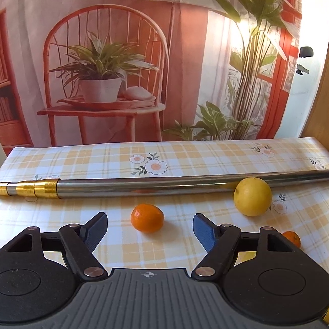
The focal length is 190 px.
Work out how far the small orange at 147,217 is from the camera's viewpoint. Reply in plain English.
Estimated at 8.4 inches.
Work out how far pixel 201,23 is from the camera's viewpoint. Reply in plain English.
Estimated at 17.7 inches.
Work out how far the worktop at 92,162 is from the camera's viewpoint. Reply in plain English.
Estimated at 12.8 inches.
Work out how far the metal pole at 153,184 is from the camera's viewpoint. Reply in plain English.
Estimated at 10.2 inches.
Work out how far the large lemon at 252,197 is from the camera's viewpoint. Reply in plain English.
Estimated at 9.1 inches.
